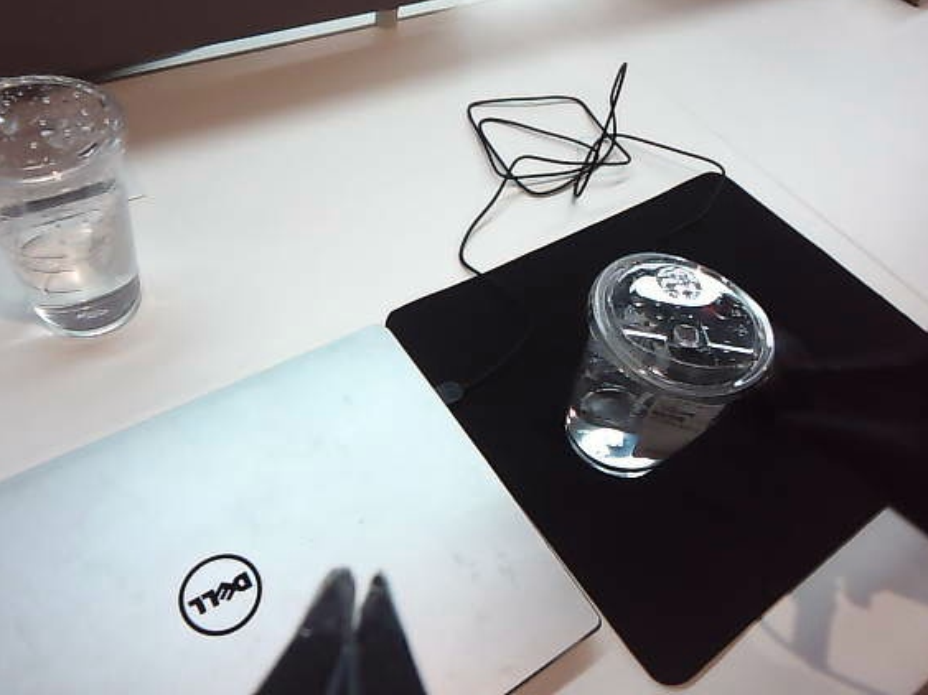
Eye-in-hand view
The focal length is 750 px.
fingertips → the cup (m) = 0.31
